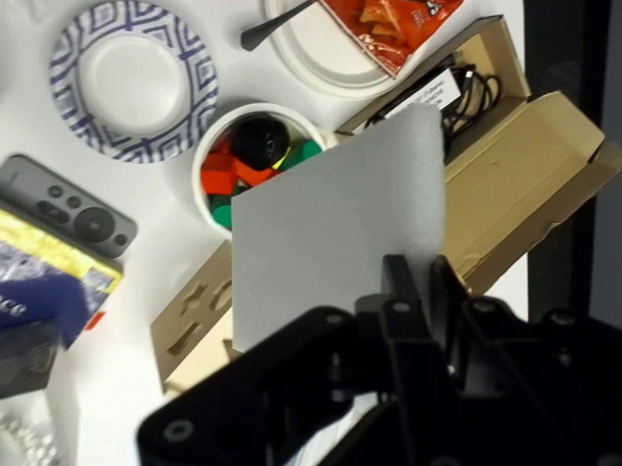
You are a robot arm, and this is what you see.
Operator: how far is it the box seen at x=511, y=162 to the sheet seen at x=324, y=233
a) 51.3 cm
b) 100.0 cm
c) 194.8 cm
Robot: a
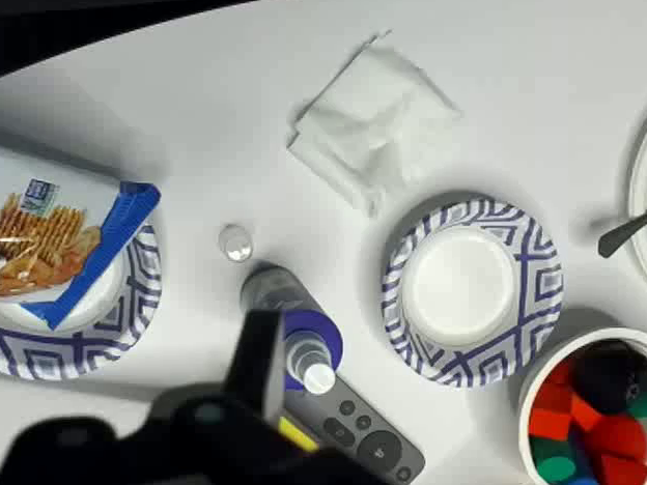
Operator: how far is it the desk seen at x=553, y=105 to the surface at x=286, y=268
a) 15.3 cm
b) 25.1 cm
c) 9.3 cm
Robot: b
